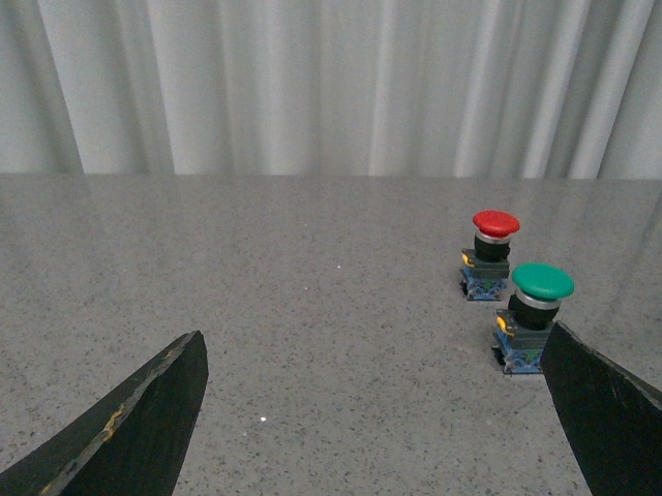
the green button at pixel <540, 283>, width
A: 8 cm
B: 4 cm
B: 4 cm

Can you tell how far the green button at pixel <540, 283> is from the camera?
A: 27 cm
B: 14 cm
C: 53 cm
A: 27 cm

